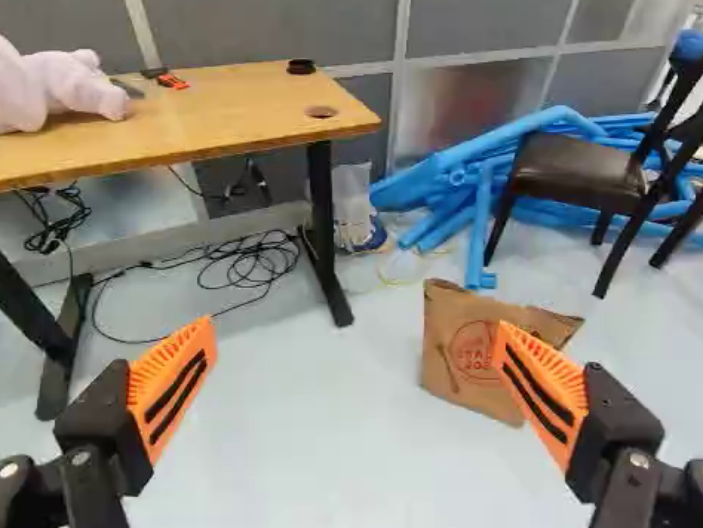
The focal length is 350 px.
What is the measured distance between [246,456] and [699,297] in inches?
68.31

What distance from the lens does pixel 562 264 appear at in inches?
58.88

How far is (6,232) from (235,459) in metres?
1.118

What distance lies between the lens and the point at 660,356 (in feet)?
3.799

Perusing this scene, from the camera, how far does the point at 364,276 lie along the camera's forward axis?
1.437 meters

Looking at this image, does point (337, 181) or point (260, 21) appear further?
point (337, 181)

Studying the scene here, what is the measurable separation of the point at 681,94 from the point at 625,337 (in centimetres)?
85.2

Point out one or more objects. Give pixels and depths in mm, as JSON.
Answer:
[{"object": "pink plush toy", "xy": [36, 88], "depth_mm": 669}, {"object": "pale blue floor", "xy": [332, 494], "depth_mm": 871}, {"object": "black seat", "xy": [577, 169], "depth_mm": 1195}]

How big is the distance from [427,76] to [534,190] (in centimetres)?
65.8

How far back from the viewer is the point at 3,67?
2.020ft

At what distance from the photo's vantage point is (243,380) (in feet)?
3.584

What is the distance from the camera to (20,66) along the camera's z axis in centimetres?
63.8

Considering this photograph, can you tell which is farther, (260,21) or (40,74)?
(260,21)

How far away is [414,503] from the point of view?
0.858 metres

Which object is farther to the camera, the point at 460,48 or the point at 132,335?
the point at 460,48

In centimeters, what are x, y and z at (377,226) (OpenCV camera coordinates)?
(11.3, -16.2, 151.7)

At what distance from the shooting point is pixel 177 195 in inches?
54.01

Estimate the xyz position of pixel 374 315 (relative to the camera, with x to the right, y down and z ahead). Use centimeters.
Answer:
(8.5, 18.6, 128.7)
